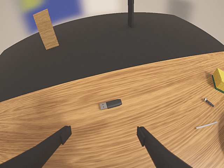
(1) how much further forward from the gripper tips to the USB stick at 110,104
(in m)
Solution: roughly 0.08 m
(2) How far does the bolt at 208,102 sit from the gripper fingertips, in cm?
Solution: roughly 24 cm
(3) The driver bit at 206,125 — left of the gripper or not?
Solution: no
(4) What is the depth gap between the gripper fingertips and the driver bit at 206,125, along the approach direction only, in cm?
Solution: roughly 3 cm
